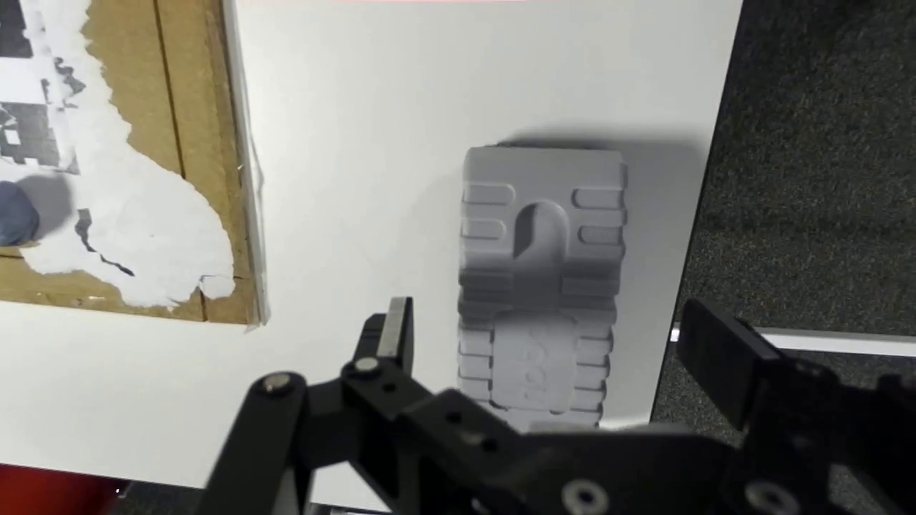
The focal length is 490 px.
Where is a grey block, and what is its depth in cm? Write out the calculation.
Location: (540, 278)
Edges: (459, 285), (618, 292)
Span in pixels = √((618 - 459)² + (292 - 285)²) = 159 px
Real span ≈ 5.2 cm
Depth = focal length · real span / span in pixels = 490 · 5.2 / 159 = 16.0 cm
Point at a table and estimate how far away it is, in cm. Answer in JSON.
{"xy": [351, 214], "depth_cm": 21.9}
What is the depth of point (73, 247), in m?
0.239
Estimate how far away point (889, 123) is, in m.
0.835
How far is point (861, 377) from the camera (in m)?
1.015
